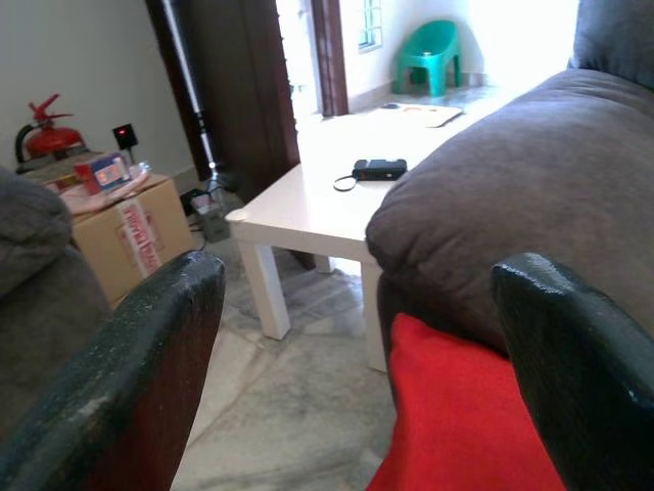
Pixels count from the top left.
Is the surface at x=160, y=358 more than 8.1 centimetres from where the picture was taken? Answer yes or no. no
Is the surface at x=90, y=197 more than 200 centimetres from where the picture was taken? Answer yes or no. no
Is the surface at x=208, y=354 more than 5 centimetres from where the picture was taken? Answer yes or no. yes
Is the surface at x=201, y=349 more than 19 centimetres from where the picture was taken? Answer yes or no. no
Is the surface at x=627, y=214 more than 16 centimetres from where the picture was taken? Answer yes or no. yes
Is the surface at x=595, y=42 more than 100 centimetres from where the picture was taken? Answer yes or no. no
